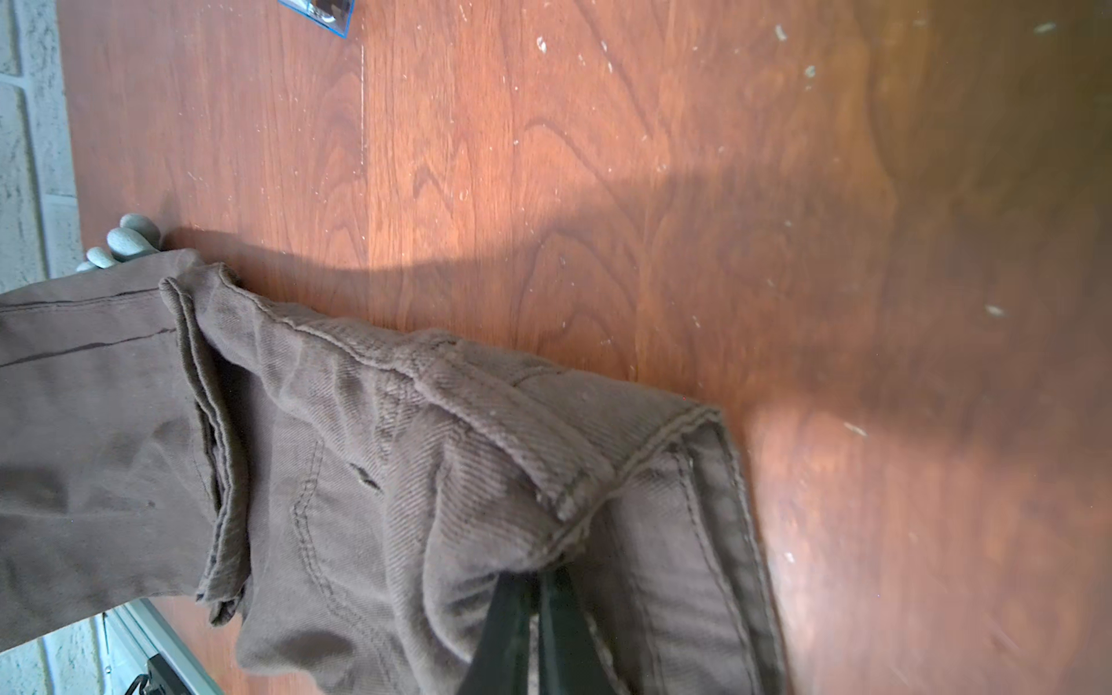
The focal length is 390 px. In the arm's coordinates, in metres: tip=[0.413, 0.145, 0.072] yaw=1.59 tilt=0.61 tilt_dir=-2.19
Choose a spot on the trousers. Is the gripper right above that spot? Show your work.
Trousers: at (272, 459)
Where the gripper would land: (622, 475)
Error right in the picture ≈ -0.231 m
Error up in the picture ≈ -0.039 m (as if seen from straight overhead; perspective puts the point's pixel above the landing spot)
Picture right, in the arm's axes = (cos(yaw), sin(yaw)) = (cos(1.59), sin(1.59)) = (-0.019, 1.000)
Picture up, in the arm's axes = (-sin(yaw), cos(yaw)) = (-1.000, -0.019)
Move = error right * picture right + error up * picture up = -0.231 * (-0.019, 1.000) + (-0.039) * (-1.000, -0.019) = (0.043, -0.230) m
New position = tip + move = (0.413, 0.145) + (0.043, -0.230) = (0.456, -0.085) m
Length of the move = sqrt(0.043^2 + (-0.230)^2) = 0.234 m
Lined up (within 0.02 m)? 0.234 >= 0.02, so no
